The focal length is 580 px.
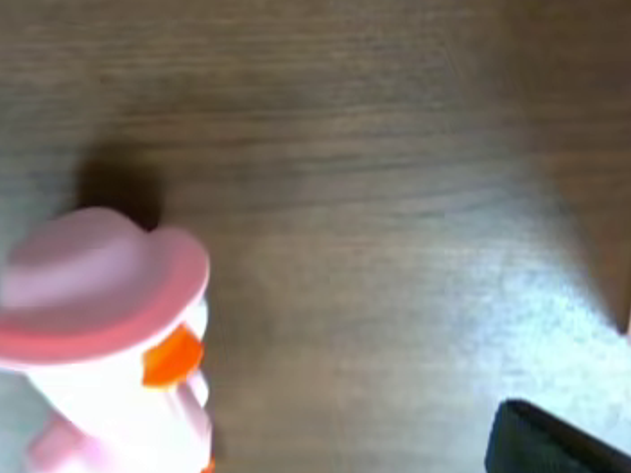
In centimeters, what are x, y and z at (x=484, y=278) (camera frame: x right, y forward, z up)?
(5.4, 20.1, -1.4)

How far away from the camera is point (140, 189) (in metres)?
0.171

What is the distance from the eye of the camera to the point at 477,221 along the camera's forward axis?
191 millimetres

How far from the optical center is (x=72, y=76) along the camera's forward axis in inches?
6.06

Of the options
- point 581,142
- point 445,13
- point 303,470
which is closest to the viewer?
point 445,13

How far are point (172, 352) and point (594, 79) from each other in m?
0.138

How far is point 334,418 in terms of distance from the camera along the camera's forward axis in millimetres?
223

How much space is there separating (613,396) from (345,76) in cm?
15.7

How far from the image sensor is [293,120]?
0.169m

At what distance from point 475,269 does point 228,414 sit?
102mm

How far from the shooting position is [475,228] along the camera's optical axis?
0.192 metres

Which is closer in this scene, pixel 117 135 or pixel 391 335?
pixel 117 135

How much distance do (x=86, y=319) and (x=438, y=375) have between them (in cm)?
13.3

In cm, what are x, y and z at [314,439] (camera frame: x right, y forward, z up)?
(-0.1, 22.7, -7.8)

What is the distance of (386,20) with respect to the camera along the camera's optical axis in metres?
0.159

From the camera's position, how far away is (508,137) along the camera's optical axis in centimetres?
17.9

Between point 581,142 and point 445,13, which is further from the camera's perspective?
point 581,142

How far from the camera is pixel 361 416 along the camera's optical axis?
22.4 cm

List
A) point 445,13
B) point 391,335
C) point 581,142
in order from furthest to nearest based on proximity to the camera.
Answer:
1. point 391,335
2. point 581,142
3. point 445,13

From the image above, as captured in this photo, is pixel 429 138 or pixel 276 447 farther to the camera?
pixel 276 447

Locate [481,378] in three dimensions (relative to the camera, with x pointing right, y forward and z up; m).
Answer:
(0.058, 0.221, -0.051)

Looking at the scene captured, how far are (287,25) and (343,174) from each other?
4.6cm

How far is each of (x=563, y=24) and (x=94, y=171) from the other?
13.6cm
